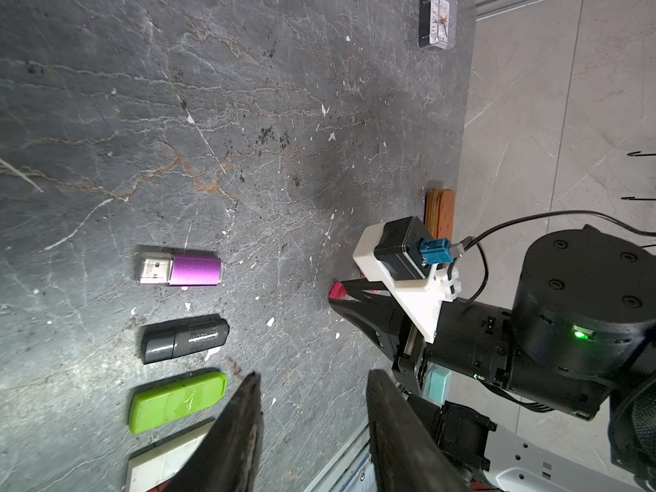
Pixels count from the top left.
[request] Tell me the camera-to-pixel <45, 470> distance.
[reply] 12.7 centimeters
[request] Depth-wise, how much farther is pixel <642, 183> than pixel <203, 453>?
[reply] 47.2 centimeters
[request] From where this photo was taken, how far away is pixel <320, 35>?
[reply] 23.0 centimeters
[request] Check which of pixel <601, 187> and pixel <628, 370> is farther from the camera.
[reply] pixel <601, 187>
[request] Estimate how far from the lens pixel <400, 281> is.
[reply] 18.8 centimeters
